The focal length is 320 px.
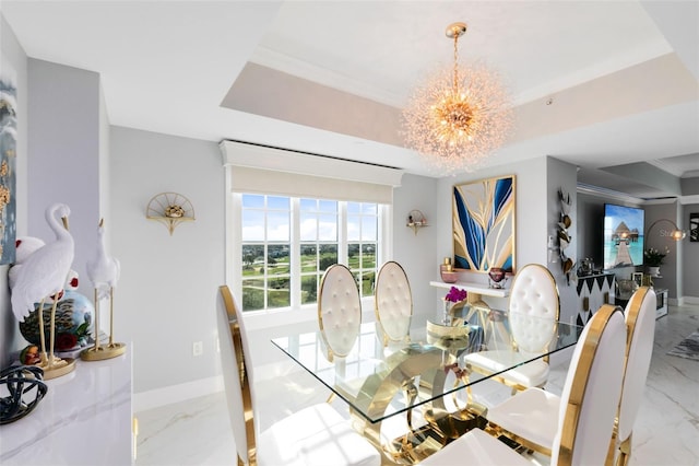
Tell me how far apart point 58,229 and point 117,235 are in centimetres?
151

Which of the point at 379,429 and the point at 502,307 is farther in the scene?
the point at 502,307

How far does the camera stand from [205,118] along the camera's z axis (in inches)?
95.2

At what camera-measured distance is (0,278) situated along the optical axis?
1191 millimetres

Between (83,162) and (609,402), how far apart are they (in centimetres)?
256

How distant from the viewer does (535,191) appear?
11.2 ft

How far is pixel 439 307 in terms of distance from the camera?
14.4 feet

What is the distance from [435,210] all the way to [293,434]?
3.65 meters

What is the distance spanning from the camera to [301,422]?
1.51 meters

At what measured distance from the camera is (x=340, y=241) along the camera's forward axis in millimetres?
3799

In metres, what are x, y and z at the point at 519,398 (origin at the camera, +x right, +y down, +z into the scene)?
(0.94, 0.92, 1.77)

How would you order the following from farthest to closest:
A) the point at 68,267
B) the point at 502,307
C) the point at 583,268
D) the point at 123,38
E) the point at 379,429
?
1. the point at 583,268
2. the point at 502,307
3. the point at 379,429
4. the point at 123,38
5. the point at 68,267

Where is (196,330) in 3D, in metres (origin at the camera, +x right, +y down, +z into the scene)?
(-1.38, 0.88, 2.87)

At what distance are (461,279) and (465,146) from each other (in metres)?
2.56

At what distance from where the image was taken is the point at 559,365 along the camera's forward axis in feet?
11.5

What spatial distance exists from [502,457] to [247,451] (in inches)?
39.9

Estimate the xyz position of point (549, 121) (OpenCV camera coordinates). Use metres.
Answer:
(1.70, -0.94, 2.70)

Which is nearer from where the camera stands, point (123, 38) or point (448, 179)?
point (123, 38)

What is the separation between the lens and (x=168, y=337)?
275 cm

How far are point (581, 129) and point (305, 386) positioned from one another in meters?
3.28

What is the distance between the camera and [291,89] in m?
2.40

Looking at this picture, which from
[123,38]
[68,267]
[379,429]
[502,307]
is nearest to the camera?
[68,267]

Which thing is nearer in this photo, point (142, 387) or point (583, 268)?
point (142, 387)
